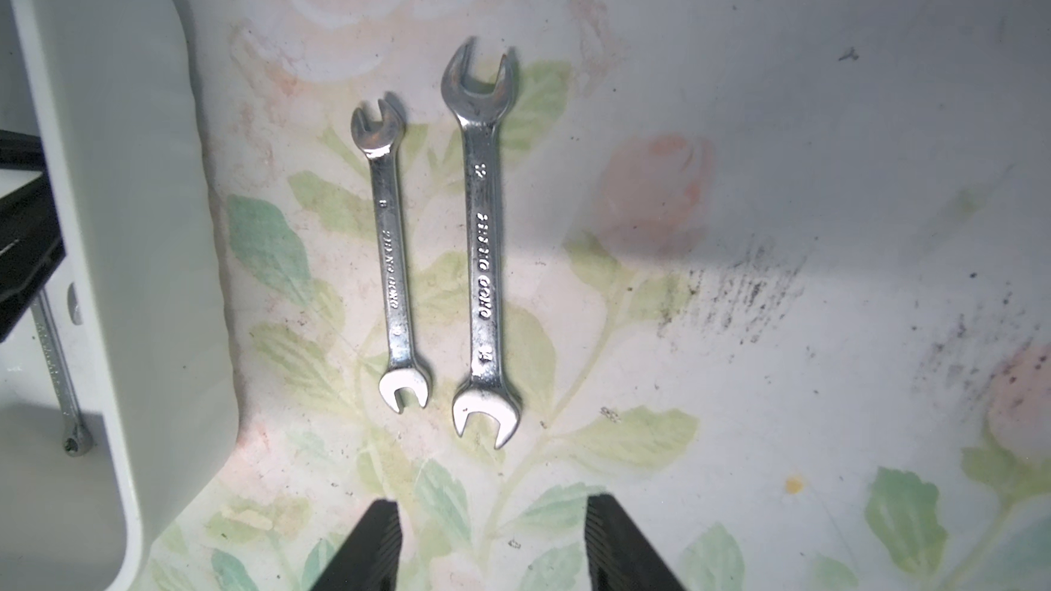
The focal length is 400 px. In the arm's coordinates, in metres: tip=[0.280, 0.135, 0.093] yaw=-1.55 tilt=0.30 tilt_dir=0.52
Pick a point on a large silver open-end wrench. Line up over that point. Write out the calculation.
Large silver open-end wrench: at (486, 396)
Going straight down, the gripper lands at: (508, 362)
Gap right in the picture ≈ -0.008 m
Gap up in the picture ≈ -0.012 m
Picture right, in the arm's axes = (cos(yaw), sin(yaw)) = (cos(-1.55), sin(-1.55)) = (0.021, -1.000)
Picture up, in the arm's axes = (-sin(yaw), cos(yaw)) = (1.000, 0.021)
Move = gap right × picture right + gap up × picture up = -0.008 × (0.021, -1.000) + (-0.012) × (1.000, 0.021) = (-0.012, 0.008) m
New position = tip + move = (0.280, 0.135) + (-0.012, 0.008) = (0.268, 0.143) m
Length of the move = √((-0.012)² + 0.008²) = 0.014 m
Already lined up (within 0.02 m)? 0.014 < 0.02, so yes
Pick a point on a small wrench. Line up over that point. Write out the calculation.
Small wrench: at (378, 141)
Going straight down, the gripper lands at: (508, 362)
Gap right in the picture ≈ -0.052 m
Gap up in the picture ≈ 0.086 m
Picture right, in the arm's axes = (cos(yaw), sin(yaw)) = (cos(-1.55), sin(-1.55)) = (0.021, -1.000)
Picture up, in the arm's axes = (-sin(yaw), cos(yaw)) = (1.000, 0.021)
Move = gap right × picture right + gap up × picture up = -0.052 × (0.021, -1.000) + 0.086 × (1.000, 0.021) = (0.085, 0.054) m
New position = tip + move = (0.280, 0.135) + (0.085, 0.054) = (0.365, 0.189) m
Length of the move = √(0.085² + 0.054²) = 0.101 m
Already lined up (within 0.02 m)? 0.101 ≥ 0.02, so no
